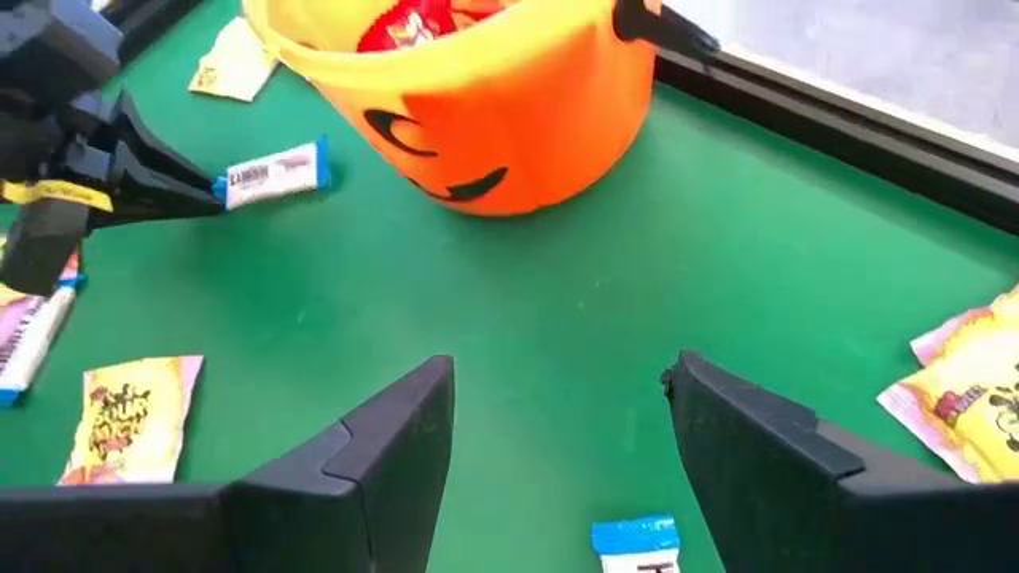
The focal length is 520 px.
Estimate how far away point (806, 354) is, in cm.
22.4
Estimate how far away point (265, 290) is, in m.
0.316
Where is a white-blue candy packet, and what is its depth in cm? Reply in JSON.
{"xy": [634, 543], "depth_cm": 20.3}
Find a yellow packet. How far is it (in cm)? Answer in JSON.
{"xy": [129, 436], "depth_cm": 28.2}
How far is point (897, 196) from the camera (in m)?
0.243
